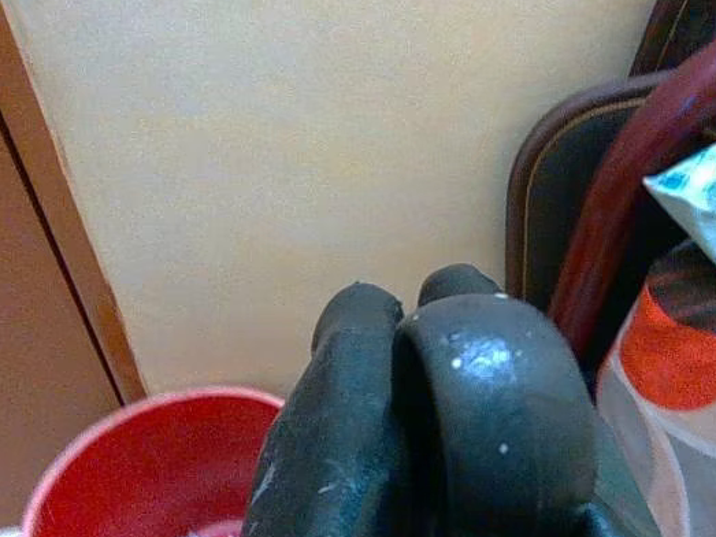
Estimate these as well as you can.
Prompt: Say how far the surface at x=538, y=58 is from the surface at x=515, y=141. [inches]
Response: My estimate is 3.1 in.

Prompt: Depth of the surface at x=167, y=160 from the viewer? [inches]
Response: Around 19.8 in.

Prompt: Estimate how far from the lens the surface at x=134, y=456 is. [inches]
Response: About 25.7 in from the camera.

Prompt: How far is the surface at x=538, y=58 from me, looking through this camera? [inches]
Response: Depth: 19.0 in.

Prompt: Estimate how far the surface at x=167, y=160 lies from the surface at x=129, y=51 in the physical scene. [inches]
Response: Roughly 3.8 in in a straight line.

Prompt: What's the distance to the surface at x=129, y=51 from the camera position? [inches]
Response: Around 17.5 in.

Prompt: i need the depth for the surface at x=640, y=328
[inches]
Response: The depth is 17.6 in.

